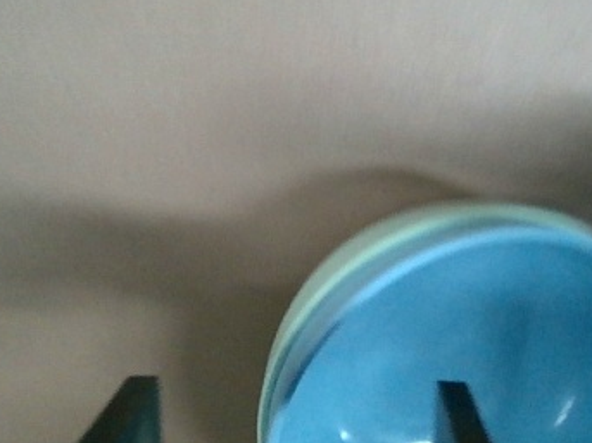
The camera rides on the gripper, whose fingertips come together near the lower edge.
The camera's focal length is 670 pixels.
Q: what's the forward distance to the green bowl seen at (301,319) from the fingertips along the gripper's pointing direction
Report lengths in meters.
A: 0.018 meters from the fingertips.
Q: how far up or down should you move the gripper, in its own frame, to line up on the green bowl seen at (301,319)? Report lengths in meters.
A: You'd move 0.023 meters up.
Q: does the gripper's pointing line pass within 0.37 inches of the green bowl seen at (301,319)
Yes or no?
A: no
